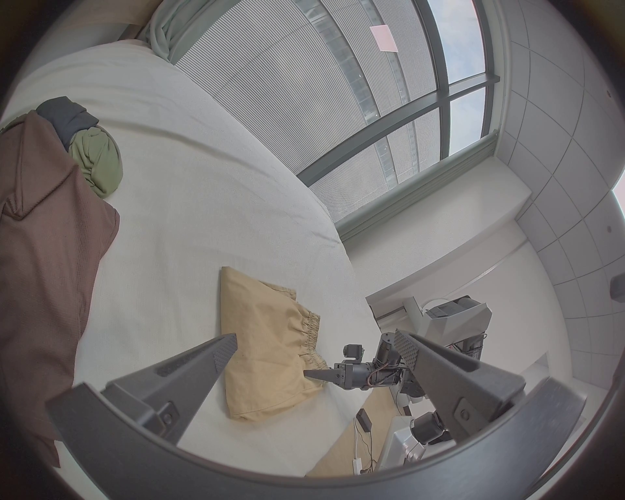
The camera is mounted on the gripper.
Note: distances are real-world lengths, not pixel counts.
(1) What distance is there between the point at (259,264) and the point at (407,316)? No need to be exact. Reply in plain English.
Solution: The Euclidean distance from the point at (259,264) to the point at (407,316) measures 251 cm.
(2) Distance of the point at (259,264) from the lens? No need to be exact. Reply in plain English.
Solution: The photo places the point at (259,264) at a depth of 40 cm.
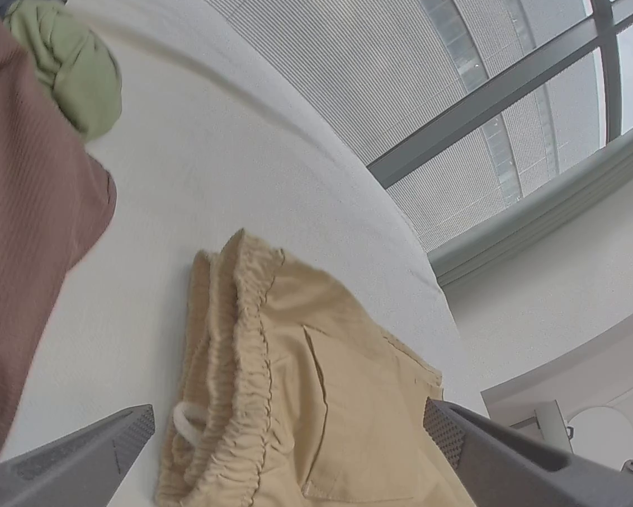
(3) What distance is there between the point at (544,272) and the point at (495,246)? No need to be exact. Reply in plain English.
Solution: The Euclidean distance from the point at (544,272) to the point at (495,246) measures 41 cm.
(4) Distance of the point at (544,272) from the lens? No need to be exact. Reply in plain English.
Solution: The photo places the point at (544,272) at a depth of 172 cm.
